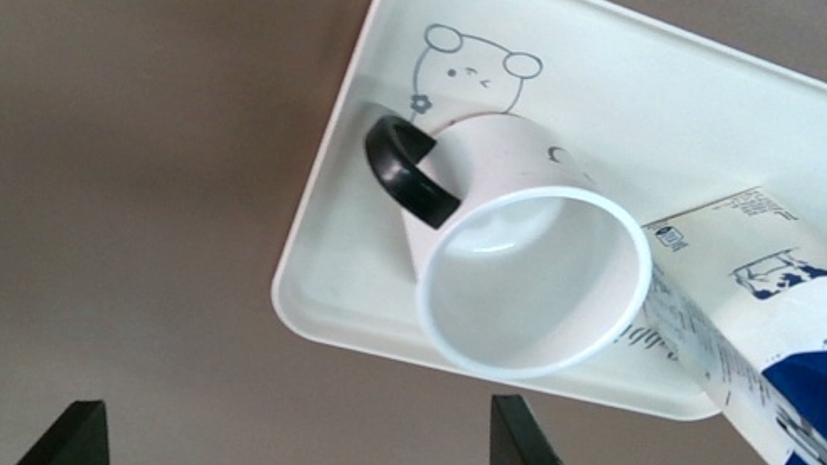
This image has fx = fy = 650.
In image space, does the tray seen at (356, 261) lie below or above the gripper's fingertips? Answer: Above.
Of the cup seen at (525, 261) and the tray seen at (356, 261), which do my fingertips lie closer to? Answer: The tray.
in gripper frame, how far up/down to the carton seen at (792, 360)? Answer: Down by 0.9 inches.
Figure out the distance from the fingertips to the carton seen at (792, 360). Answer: 8.2 inches.
